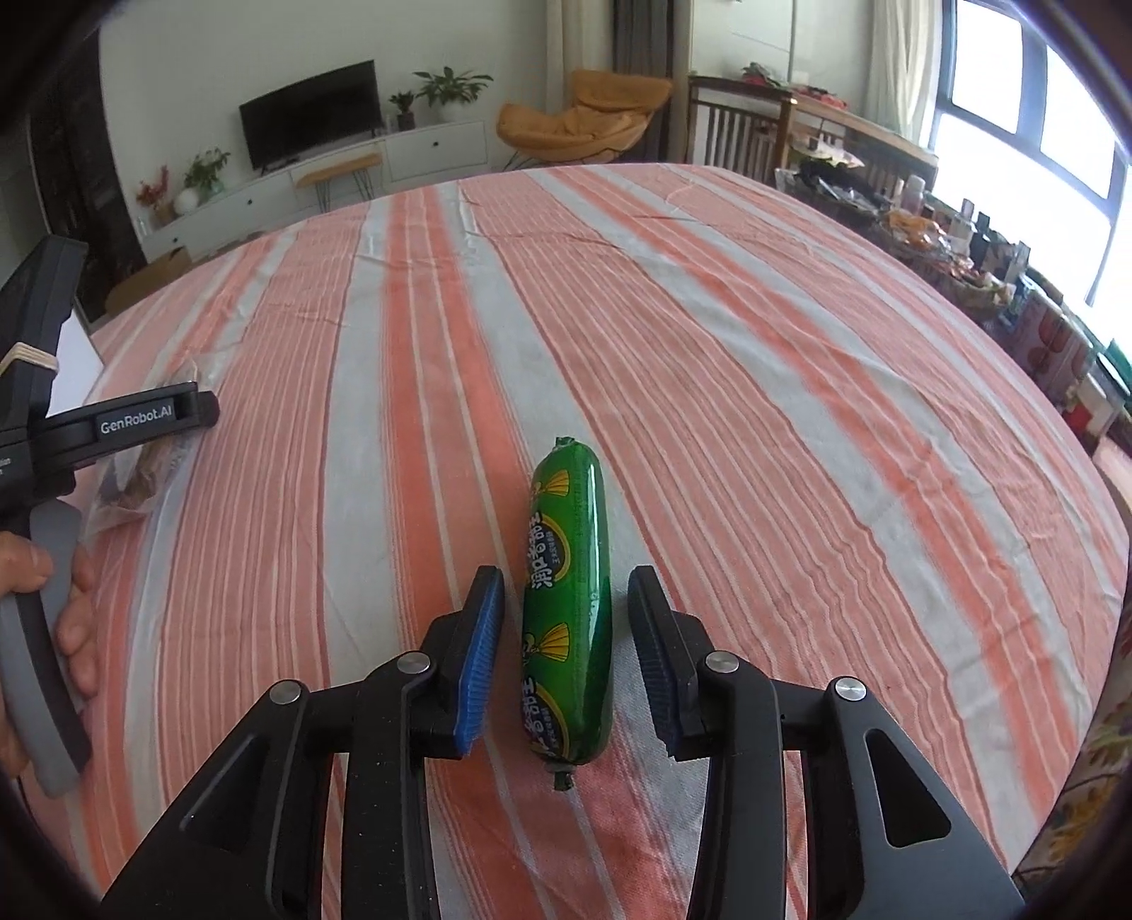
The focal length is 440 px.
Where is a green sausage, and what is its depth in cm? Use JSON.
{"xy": [567, 602], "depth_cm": 9.9}
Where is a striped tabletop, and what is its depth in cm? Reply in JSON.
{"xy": [779, 425], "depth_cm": 16.9}
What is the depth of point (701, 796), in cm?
8.6
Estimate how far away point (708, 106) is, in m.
1.520
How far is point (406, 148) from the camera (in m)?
1.909
